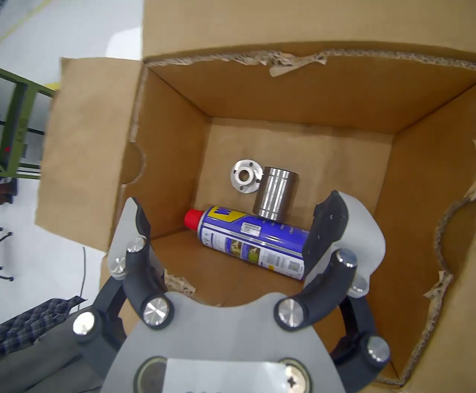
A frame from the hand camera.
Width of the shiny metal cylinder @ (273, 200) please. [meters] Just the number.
0.049
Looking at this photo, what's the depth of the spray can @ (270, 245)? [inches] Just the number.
8.9
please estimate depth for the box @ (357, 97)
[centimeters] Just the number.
16.5
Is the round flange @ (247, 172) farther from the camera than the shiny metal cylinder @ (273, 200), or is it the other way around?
round flange
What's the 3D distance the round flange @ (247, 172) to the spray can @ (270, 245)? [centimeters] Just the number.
12.5
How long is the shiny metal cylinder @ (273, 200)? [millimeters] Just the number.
70
